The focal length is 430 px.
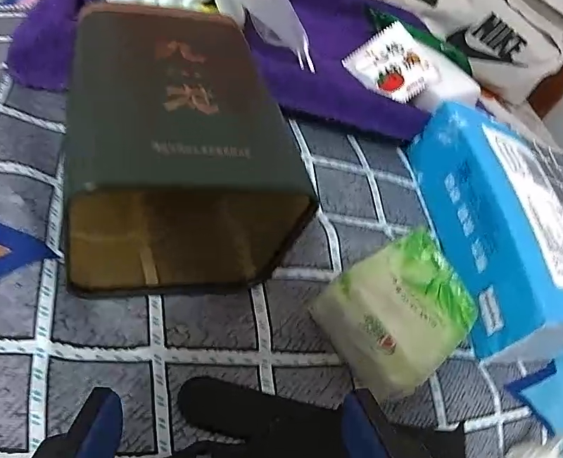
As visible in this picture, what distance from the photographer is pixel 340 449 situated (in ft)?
0.494

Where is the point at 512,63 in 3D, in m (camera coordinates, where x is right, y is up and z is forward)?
(0.301, 0.220, 0.475)

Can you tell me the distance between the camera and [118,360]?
0.448 ft

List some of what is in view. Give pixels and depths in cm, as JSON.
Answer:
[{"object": "purple towel", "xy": [310, 79], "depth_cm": 24.0}, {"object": "grey sling bag", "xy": [471, 8], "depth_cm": 41.7}, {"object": "blue tissue box", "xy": [507, 227], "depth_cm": 20.3}, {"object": "dark green tin", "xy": [176, 149], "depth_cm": 12.2}, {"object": "green tissue pack", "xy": [394, 325], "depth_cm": 17.0}]

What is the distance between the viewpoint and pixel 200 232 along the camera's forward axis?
0.136 meters

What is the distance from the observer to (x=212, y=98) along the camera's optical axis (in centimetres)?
14.3

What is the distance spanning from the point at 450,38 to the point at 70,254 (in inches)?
18.78

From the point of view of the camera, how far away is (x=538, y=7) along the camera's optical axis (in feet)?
1.452

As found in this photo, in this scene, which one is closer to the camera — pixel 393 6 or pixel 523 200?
pixel 523 200

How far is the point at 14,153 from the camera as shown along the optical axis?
0.164 metres

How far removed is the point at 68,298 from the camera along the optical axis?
0.141 m

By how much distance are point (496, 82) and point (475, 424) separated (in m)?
0.464

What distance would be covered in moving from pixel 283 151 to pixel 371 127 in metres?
0.148

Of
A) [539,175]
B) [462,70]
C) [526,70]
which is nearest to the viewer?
[539,175]

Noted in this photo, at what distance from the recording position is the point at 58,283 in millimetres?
142

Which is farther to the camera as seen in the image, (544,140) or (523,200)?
(544,140)

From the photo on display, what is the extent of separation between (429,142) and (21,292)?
24.7cm

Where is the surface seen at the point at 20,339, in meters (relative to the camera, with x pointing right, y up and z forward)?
(-0.088, -0.036, 0.124)
